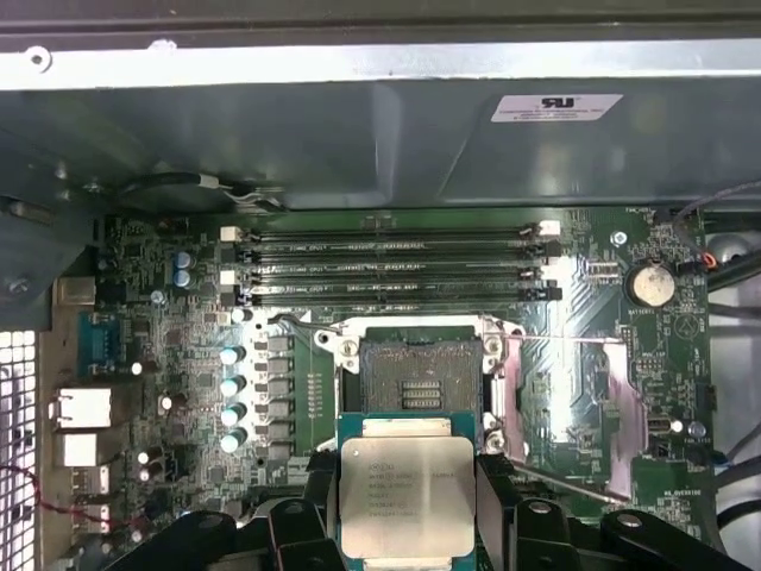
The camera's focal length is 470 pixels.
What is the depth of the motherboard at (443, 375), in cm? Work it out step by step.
Actual size ≈ 29.9 cm
Edge pixels: (78, 385), (709, 369)
Size in pixels = √((709 - 78)² + (385 - 369)²) = 631 px
Depth = focal length · actual size / size in pixels = 470 · 29.9 / 631 = 22.3 cm
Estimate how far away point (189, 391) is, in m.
0.233
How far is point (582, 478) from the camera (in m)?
0.229
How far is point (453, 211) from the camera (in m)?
0.233
